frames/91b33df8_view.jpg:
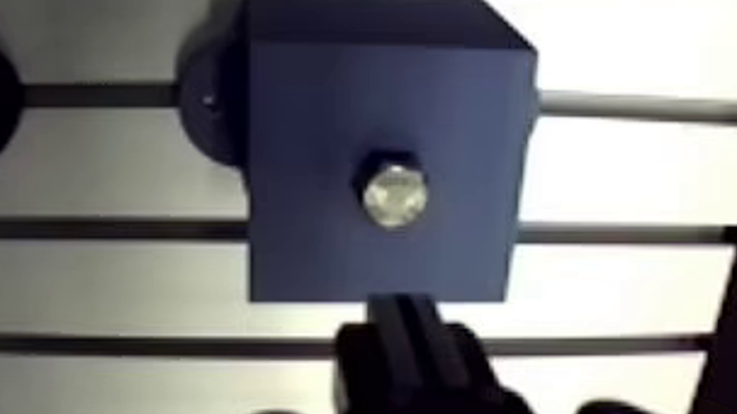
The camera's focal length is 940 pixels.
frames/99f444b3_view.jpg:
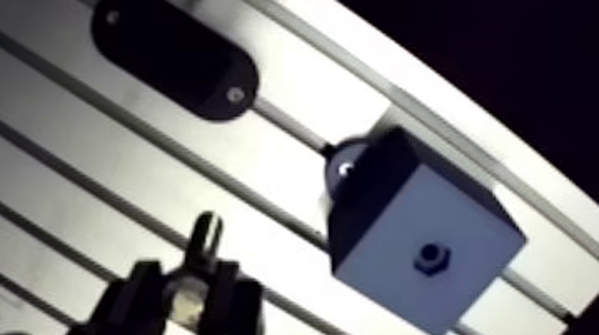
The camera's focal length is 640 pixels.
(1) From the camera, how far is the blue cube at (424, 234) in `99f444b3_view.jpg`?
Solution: The blue cube at (424, 234) in `99f444b3_view.jpg` appears at a camera distance of 12.3in.
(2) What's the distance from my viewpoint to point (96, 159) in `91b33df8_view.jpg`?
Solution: Point (96, 159) in `91b33df8_view.jpg` is at a depth of 12.1in.
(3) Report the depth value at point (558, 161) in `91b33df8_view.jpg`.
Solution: Point (558, 161) in `91b33df8_view.jpg` lies at roughly 13.0in from the camera.
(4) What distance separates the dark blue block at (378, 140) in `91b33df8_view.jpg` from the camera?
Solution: From where the picture was taken, the dark blue block at (378, 140) in `91b33df8_view.jpg` is about 9.5in away.
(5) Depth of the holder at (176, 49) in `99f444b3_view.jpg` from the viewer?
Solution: The holder at (176, 49) in `99f444b3_view.jpg` appears at a camera distance of 13.5in.
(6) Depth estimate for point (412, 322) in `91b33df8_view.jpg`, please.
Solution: The depth at point (412, 322) in `91b33df8_view.jpg` is 6.5in.
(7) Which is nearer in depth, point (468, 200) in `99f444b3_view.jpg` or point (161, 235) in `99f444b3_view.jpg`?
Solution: Between point (468, 200) in `99f444b3_view.jpg` and point (161, 235) in `99f444b3_view.jpg`, the one that comes first in depth is point (468, 200) in `99f444b3_view.jpg`.
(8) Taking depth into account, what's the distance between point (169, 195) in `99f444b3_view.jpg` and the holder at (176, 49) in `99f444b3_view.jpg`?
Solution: The 3D distance between point (169, 195) in `99f444b3_view.jpg` and the holder at (176, 49) in `99f444b3_view.jpg` comes to 3.6in.
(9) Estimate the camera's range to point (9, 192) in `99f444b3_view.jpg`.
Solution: Point (9, 192) in `99f444b3_view.jpg` has a depth from the camera of 15.0in.
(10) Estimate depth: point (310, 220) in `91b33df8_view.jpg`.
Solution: The camera sees point (310, 220) in `91b33df8_view.jpg` at a depth of 9.8in.
